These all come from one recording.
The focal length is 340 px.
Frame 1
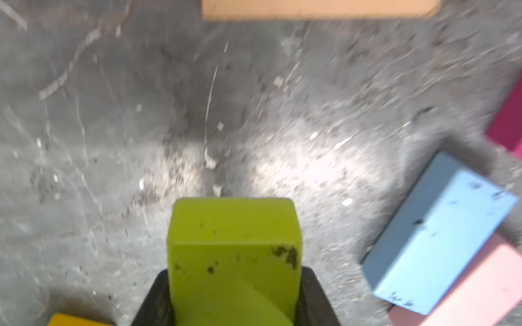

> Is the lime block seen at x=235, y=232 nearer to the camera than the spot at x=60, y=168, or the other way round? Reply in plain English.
I'd say the lime block seen at x=235, y=232.
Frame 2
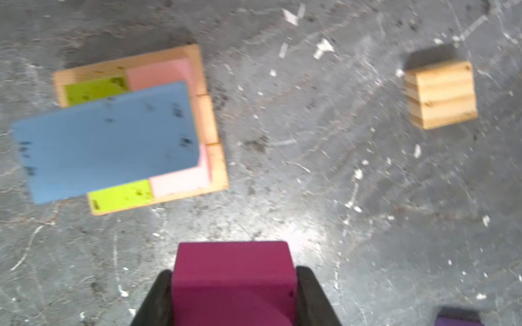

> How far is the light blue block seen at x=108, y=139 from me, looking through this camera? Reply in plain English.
Roughly 11.3 centimeters from the viewpoint.
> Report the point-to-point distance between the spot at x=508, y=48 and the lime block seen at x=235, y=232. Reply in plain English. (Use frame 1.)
Straight line: 12.4 centimeters.
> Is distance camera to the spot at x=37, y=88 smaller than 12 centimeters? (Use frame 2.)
no
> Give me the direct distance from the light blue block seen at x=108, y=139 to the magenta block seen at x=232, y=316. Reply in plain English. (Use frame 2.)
I get 6.6 centimeters.
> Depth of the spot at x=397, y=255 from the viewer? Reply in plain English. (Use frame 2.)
22.9 centimeters or so.
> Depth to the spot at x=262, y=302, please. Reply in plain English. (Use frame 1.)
8.6 centimeters or so.
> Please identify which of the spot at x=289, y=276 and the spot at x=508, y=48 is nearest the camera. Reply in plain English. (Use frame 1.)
the spot at x=289, y=276
